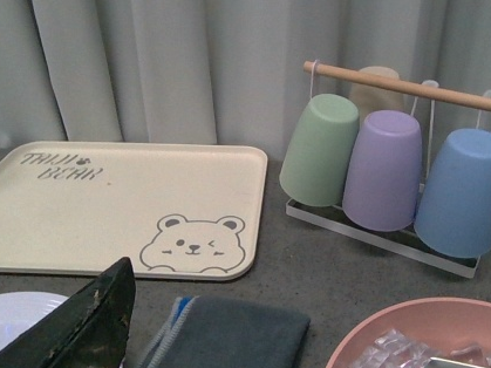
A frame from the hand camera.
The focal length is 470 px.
Query: How far forward until the jaws are level with the grey cloth located at (217, 363)? No need to be exact.
Result: Approx. 17 centimeters.
Query: Lateral offset, tool tip to the grey cloth located at (217, 363)? No need to be exact.
Result: 6 centimeters left.
Query: What vertical jog, in the end effector's frame, puts the fingertips in line with the grey cloth located at (217, 363)? No need to be exact.
Result: 26 centimeters down.
